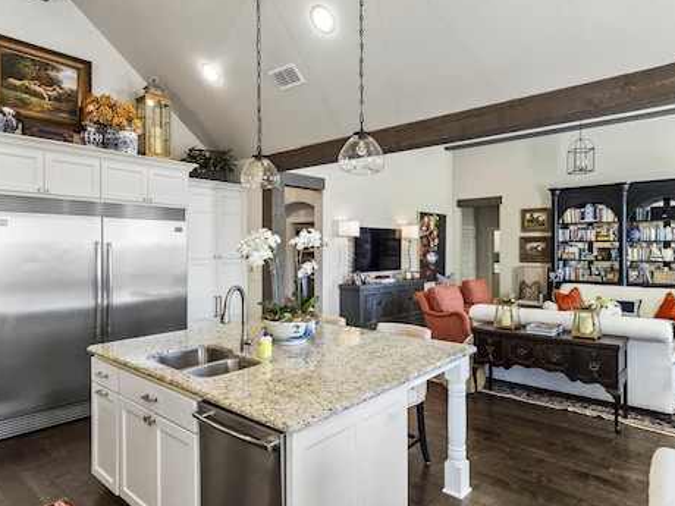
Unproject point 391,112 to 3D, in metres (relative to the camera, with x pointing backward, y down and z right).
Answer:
(-4.23, -1.31, 0.51)

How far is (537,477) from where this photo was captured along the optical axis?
2887 millimetres

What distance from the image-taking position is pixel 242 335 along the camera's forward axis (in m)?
2.83

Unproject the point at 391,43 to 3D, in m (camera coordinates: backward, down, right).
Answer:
(-3.57, -1.64, 0.43)

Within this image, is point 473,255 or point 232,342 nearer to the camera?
point 232,342

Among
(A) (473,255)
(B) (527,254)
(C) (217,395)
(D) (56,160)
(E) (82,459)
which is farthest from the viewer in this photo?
(A) (473,255)

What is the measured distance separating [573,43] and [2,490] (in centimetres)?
467

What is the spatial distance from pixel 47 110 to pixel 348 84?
297 centimetres

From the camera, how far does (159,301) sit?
464 cm

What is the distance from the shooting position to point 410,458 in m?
3.20

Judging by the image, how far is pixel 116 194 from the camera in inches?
172

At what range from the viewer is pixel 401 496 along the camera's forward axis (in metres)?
2.17

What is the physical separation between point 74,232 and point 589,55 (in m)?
4.28

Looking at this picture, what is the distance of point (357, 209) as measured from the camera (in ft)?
24.6

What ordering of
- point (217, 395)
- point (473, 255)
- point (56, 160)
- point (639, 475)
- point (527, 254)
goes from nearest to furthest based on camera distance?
point (217, 395) < point (639, 475) < point (56, 160) < point (527, 254) < point (473, 255)

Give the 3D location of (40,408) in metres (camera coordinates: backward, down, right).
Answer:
(-3.99, 1.31, -2.48)

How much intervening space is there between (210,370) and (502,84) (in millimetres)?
2917

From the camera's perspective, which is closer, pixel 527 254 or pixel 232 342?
pixel 232 342

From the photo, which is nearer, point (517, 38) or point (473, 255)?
point (517, 38)

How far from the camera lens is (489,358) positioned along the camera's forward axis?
439cm

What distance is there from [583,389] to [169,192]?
4.49 metres

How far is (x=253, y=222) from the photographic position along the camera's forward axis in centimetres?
576

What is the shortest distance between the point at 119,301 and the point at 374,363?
2985 mm
